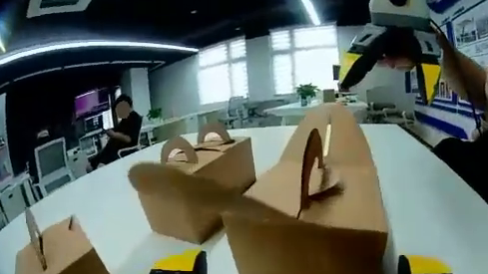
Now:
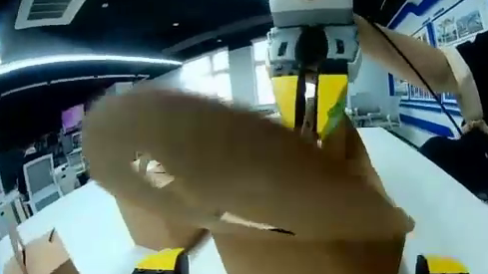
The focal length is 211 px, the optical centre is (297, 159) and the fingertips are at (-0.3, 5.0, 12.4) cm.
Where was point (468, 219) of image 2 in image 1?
[475, 222]
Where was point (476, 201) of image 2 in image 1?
[484, 206]
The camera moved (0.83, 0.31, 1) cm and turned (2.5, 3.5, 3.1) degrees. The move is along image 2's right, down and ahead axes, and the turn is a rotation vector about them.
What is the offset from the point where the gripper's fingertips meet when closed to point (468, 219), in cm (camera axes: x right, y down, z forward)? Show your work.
In image 1: (475, 222)
Lens distortion: too large to triangulate
Depth by eye ≈ 18.3 cm
Right of the camera ≈ 20.5 cm
Down from the camera ≈ 7.2 cm
Offset = (right, down, depth) - fingertips = (20.5, 7.2, 18.3) - (-0.3, 5.0, 12.4) = (20.8, 2.2, 5.9) cm
If I closed now, would that point be between the fingertips? no
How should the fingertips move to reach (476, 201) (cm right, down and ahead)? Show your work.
In image 1: (484, 206)
Lens distortion: too large to triangulate
Depth by eye ≈ 21.0 cm
Right of the camera ≈ 24.9 cm
Down from the camera ≈ 5.8 cm
Offset = (right, down, depth) - fingertips = (24.9, 5.8, 21.0) - (-0.3, 5.0, 12.4) = (25.2, 0.8, 8.6) cm
If I closed now, would that point be between the fingertips? no
